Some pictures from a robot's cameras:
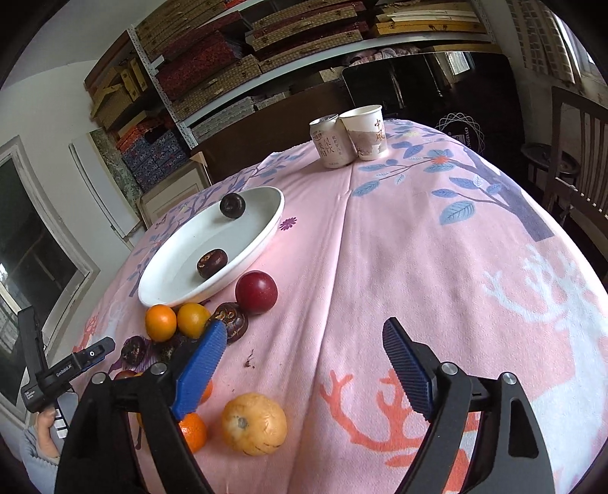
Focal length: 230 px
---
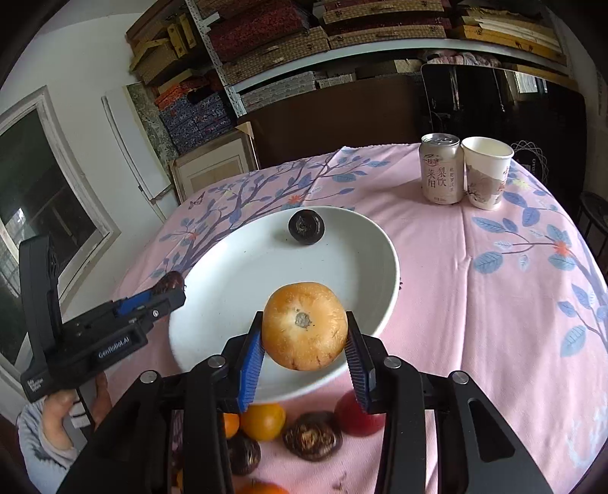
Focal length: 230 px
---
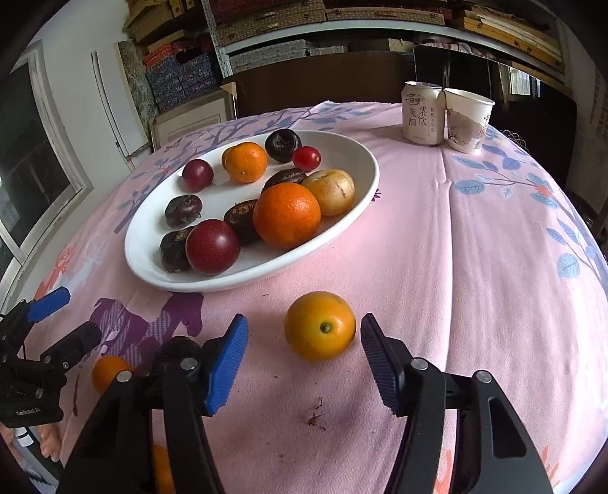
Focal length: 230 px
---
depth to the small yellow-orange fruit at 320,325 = 106 millimetres
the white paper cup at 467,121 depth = 207 millimetres
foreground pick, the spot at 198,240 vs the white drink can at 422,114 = the spot at 198,240
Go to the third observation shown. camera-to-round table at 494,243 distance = 142 millimetres
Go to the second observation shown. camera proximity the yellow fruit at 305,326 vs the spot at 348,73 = the yellow fruit at 305,326
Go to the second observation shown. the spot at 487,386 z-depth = 118 millimetres
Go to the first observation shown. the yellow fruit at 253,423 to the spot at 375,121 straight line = 389 millimetres
